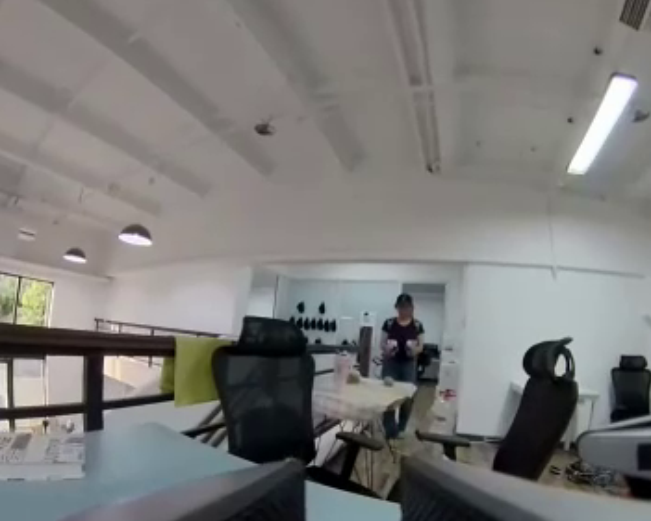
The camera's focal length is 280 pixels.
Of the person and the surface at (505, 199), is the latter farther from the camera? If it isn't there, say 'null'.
yes
